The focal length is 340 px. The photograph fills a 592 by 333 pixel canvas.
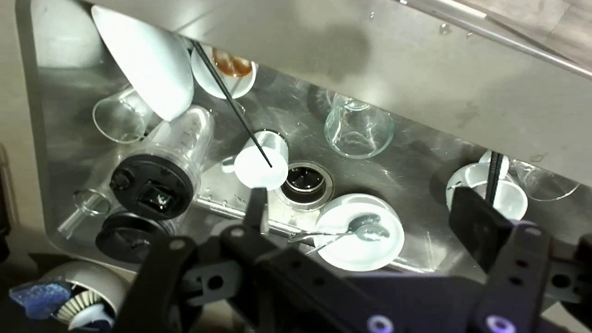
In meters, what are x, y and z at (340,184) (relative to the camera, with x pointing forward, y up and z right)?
(0.643, -0.032, 0.080)

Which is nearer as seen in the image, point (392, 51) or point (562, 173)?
point (392, 51)

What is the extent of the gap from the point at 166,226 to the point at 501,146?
0.428m

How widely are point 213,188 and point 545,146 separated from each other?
1.735 ft

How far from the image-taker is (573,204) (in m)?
0.562

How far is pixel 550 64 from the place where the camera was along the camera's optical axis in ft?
0.984

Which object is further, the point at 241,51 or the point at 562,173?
the point at 562,173

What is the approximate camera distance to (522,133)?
1.112ft

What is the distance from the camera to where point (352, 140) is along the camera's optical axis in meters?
0.449

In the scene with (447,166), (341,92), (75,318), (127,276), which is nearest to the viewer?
(341,92)

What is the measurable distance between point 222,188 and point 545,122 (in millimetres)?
519

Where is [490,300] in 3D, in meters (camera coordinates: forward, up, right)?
(0.075, -0.030, 0.043)

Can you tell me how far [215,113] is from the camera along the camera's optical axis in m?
0.573

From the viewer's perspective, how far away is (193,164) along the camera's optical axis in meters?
0.441

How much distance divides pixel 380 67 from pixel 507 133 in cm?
14.7

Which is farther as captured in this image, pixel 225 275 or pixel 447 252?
pixel 447 252

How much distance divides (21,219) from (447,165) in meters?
0.665

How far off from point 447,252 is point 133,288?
717 mm

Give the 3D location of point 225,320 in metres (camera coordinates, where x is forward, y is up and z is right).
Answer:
(0.586, -0.265, -0.125)

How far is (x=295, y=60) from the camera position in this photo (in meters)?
0.321

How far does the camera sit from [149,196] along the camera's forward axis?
416 mm

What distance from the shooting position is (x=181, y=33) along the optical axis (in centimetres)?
31.9

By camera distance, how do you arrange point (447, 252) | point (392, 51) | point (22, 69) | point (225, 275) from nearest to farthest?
point (225, 275) → point (392, 51) → point (22, 69) → point (447, 252)
